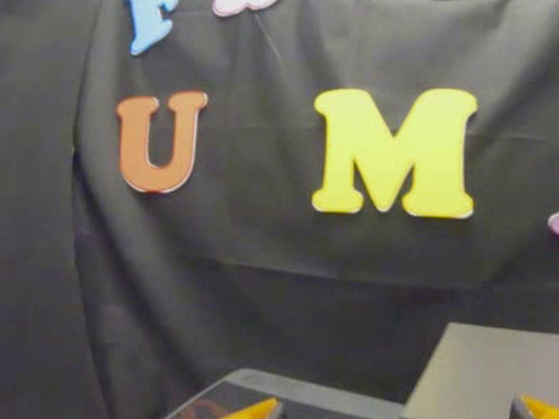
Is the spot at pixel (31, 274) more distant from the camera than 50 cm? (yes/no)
yes
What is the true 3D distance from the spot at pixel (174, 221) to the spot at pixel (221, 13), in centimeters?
Estimated: 67.2 cm.
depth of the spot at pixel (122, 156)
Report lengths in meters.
It's 1.290 m away.
